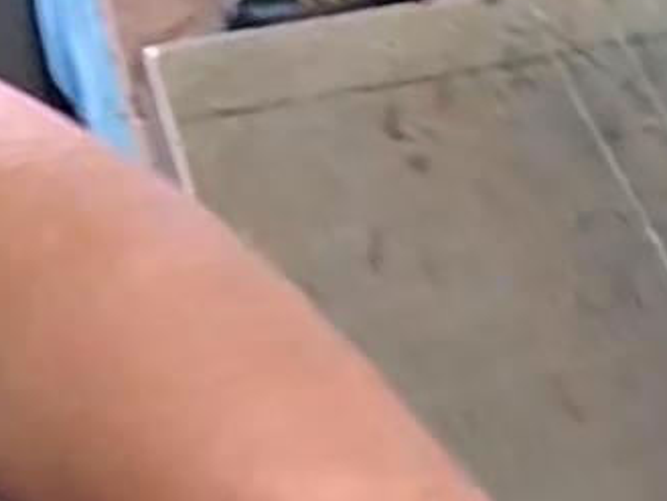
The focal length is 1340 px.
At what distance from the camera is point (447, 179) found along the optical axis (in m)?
0.387

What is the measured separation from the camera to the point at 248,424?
0.251 metres

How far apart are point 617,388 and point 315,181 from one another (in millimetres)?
107

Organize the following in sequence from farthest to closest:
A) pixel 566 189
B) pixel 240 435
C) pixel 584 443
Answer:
pixel 566 189 → pixel 584 443 → pixel 240 435

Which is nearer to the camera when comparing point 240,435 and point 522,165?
point 240,435

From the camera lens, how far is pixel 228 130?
1.339 ft

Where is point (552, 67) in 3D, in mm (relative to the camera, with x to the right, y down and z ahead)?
(70, -58, 425)

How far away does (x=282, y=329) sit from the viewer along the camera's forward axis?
0.868ft

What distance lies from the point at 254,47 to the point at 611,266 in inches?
5.32

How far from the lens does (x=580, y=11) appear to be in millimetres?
444

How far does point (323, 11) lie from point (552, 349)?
15.2 centimetres

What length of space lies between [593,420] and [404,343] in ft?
0.177

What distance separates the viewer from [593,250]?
375 millimetres

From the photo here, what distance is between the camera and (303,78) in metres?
0.419

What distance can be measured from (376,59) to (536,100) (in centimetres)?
5.2

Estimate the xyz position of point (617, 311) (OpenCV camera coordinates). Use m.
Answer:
(0.076, 0.016, 0.360)

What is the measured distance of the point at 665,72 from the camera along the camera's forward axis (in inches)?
16.78

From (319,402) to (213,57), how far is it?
190 mm

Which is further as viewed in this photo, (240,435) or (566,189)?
(566,189)

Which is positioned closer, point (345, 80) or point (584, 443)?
point (584, 443)

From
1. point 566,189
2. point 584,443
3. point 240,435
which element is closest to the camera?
point 240,435

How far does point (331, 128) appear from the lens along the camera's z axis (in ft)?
1.337

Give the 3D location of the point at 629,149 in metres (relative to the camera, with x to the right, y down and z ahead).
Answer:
(0.089, -0.030, 0.400)
